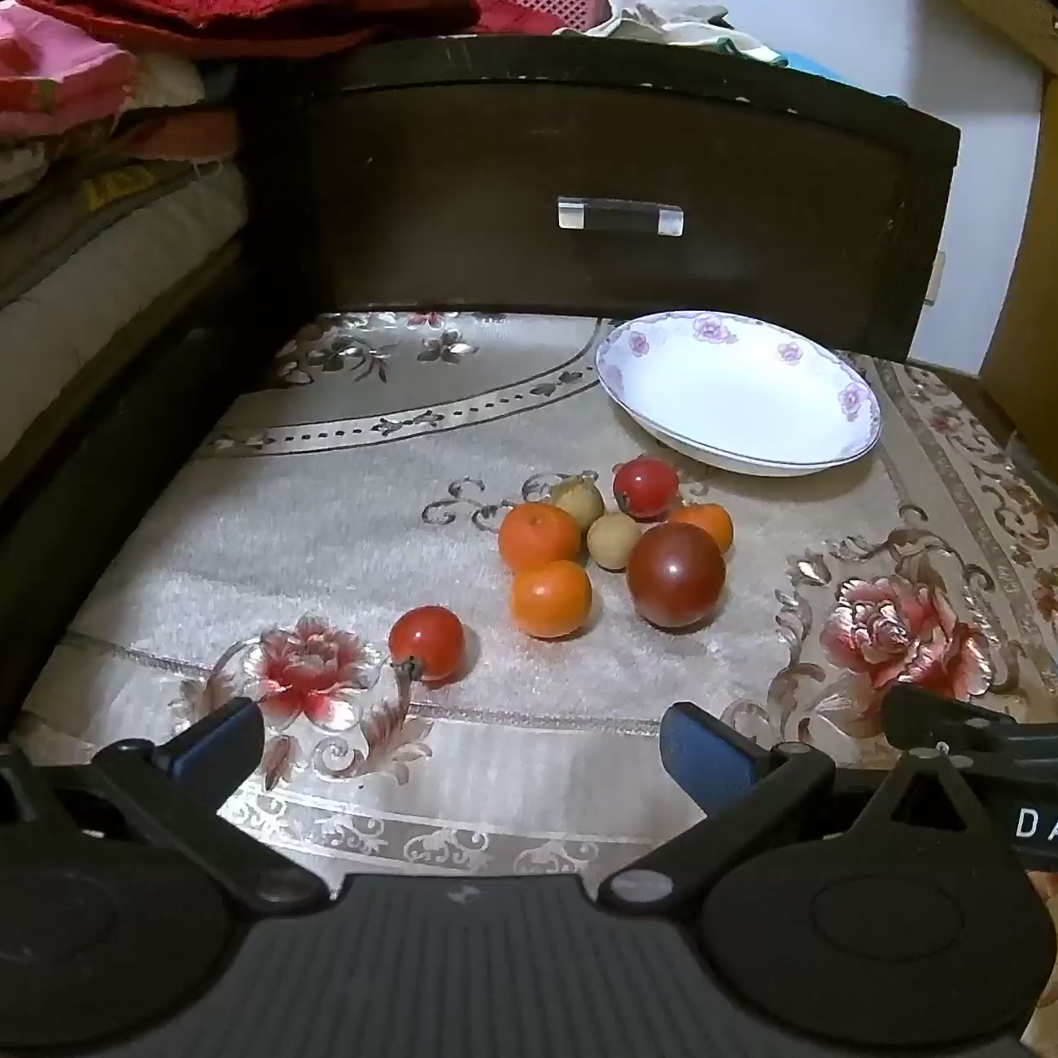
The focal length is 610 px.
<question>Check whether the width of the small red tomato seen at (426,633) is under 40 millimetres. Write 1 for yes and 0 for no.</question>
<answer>1</answer>
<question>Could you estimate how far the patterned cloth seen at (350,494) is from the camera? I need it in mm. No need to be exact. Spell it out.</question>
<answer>three hundred nine millimetres</answer>
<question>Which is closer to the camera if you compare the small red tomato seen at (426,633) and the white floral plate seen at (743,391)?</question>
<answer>the small red tomato</answer>
